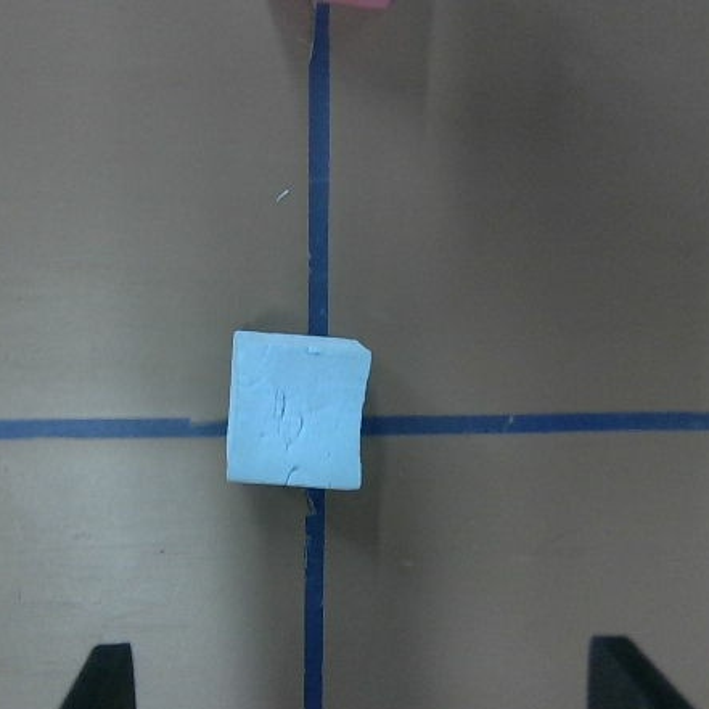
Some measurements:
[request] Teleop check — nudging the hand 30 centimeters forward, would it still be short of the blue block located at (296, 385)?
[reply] No
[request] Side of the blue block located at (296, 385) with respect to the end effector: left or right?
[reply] left
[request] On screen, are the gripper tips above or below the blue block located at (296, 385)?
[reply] Below
